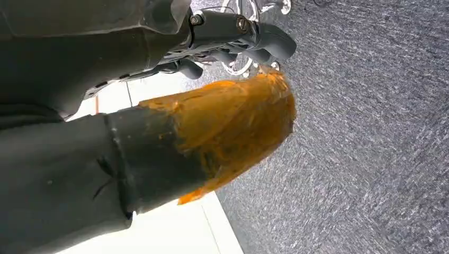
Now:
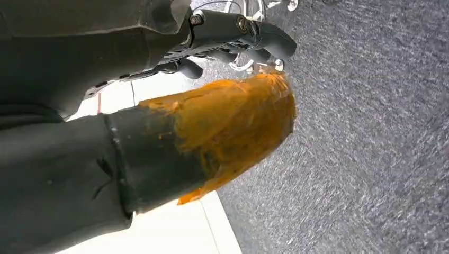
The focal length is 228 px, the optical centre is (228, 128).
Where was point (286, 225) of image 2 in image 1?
[290, 228]
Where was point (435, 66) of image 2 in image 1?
[429, 62]
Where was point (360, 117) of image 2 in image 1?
[358, 115]
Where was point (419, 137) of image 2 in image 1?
[418, 133]
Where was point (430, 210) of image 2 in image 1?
[434, 206]
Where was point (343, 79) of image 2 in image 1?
[340, 78]
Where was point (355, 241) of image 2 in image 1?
[359, 241]
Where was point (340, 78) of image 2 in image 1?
[336, 78]
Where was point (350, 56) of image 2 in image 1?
[345, 56]
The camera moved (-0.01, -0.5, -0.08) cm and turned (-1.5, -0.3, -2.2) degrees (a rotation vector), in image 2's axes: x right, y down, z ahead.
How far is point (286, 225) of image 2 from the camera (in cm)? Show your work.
Same point in image 1: (290, 228)
Lens distortion: small
Corrected for the turn = (290, 228) rotated by (1.5, 0.3, 2.2) degrees = (287, 223)
Shift in y = 223 - 225 = -2 px, too small to triangulate
Depth by eye ≈ 82.7 cm
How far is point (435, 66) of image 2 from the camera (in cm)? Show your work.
Same point in image 1: (429, 62)
Lens distortion: small
Corrected for the turn = (429, 62) rotated by (1.5, 0.3, 2.2) degrees = (435, 63)
Shift in y = 63 - 66 = -3 px, too small to triangulate
Depth by eye ≈ 42.3 cm
